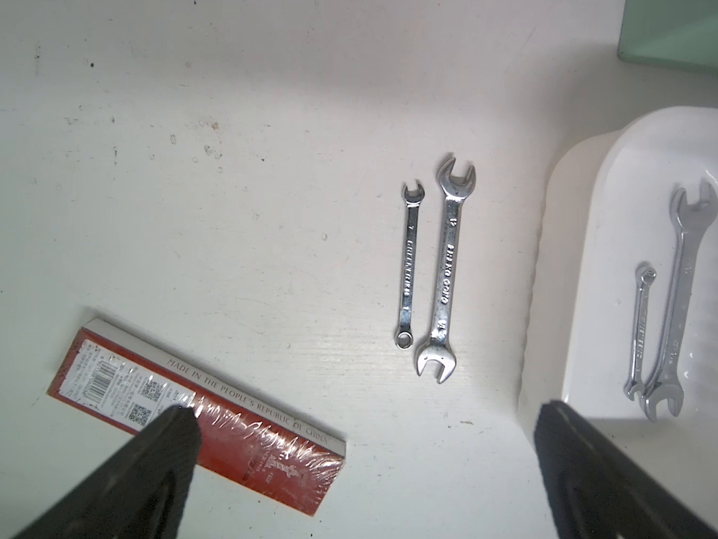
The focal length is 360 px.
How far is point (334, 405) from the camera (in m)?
0.26
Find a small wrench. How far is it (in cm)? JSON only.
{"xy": [413, 199], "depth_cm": 25.0}
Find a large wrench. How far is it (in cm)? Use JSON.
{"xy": [437, 352], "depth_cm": 26.2}
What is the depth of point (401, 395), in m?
0.27
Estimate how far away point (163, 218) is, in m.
0.24
